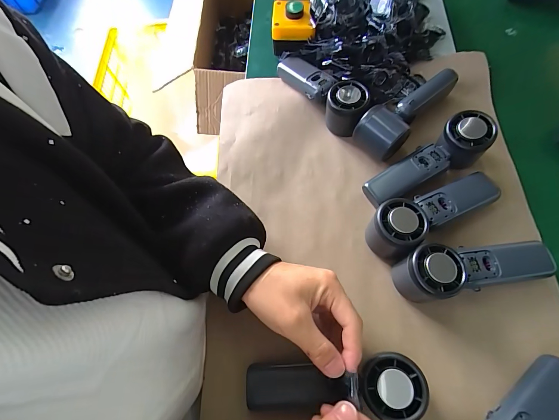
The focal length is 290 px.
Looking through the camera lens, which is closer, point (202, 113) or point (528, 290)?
point (528, 290)

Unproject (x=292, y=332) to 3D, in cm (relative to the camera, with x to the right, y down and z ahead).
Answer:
(1.1, 10.0, 24.0)

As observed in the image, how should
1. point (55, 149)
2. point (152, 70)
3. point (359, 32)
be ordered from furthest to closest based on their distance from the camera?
point (152, 70) > point (359, 32) > point (55, 149)

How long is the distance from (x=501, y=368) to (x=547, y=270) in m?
0.12

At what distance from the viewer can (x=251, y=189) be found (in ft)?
1.32

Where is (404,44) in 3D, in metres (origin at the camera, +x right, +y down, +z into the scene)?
(0.182, -0.241, 0.430)

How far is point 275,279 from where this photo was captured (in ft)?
0.84

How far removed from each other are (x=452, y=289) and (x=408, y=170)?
5.90 inches

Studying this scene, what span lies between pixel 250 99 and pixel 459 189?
313 millimetres

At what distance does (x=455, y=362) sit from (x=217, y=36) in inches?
40.66

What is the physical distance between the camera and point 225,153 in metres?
0.42

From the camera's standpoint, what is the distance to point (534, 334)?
12.32 inches

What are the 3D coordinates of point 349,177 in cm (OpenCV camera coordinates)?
(9.6, -4.4, 40.2)

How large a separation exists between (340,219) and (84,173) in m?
0.28

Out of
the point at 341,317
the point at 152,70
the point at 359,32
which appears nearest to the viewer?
the point at 341,317

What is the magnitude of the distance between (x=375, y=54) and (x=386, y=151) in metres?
0.17

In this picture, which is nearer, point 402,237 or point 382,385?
point 382,385

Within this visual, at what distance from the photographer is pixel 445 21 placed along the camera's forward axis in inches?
19.49

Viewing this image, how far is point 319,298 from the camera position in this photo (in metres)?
0.26

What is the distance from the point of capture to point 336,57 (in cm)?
42.4

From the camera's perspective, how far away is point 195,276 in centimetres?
28.8

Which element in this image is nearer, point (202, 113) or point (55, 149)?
point (55, 149)

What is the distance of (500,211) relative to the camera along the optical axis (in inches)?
14.14
